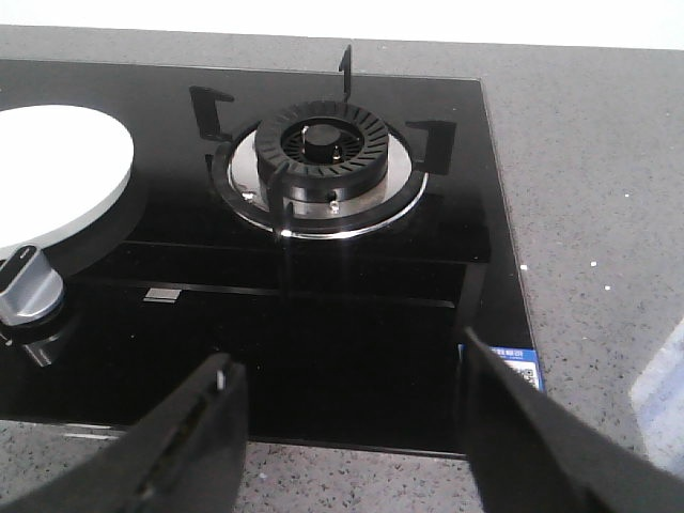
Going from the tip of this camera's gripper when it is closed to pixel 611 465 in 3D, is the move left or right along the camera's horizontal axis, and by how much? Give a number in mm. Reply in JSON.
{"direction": "right", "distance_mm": 33}

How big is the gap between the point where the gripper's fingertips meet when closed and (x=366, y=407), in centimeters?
18.6

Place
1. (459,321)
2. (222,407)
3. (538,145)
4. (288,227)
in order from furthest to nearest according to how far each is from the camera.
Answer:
(538,145)
(288,227)
(459,321)
(222,407)

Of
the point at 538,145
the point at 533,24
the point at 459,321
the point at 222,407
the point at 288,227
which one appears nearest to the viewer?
the point at 222,407

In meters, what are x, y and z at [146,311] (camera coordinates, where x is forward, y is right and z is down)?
(0.340, -0.123, 0.043)

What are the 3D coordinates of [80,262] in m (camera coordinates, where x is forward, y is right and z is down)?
(0.369, -0.180, 0.013)

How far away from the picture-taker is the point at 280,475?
27.2cm

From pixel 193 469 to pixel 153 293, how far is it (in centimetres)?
28.3

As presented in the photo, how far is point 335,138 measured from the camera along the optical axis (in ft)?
1.370

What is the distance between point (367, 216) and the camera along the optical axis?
0.386 meters

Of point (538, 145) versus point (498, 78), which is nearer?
point (538, 145)

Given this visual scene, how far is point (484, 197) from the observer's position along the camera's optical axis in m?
0.419

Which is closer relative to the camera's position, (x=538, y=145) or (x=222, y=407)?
(x=222, y=407)

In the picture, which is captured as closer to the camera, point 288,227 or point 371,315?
point 371,315

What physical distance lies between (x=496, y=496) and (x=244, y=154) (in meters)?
0.388

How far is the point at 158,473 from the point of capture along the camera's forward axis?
2.80 inches

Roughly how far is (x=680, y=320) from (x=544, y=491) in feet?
1.087

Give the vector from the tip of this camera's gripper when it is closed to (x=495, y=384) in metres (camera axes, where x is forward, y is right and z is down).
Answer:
(-0.024, 0.024, -0.007)

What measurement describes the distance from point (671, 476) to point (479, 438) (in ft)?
0.127

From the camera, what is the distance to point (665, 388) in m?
0.307

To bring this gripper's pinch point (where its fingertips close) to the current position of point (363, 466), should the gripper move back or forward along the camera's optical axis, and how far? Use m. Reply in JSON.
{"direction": "forward", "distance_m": 0.157}

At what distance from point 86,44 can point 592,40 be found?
1.958 feet

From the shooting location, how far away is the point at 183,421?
0.277ft

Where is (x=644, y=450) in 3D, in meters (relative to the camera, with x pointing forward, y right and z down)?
(0.282, 0.163, 0.110)

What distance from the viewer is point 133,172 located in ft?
1.448

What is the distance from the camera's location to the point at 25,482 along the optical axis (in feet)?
0.886

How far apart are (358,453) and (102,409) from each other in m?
0.143
